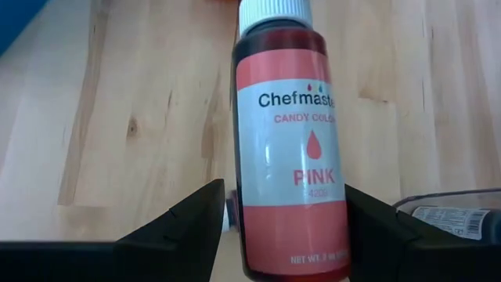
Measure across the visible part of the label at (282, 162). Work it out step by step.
True size ≈ 3.0 cm
Endpoints: (241, 166), (339, 158)
Size in pixels = √((339 − 241)² + (166 − 158)²) = 98 px
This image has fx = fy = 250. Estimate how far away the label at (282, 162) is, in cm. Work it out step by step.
Depth = focal length × true size ÷ size in pixels = 250 × 3.0 ÷ 98 = 7.7 cm
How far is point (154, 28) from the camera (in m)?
0.241
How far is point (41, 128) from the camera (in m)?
0.193
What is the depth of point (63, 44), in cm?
22.3
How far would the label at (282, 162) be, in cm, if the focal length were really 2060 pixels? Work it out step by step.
Depth = focal length × true size ÷ size in pixels = 2060 × 3.0 ÷ 98 = 63.1 cm
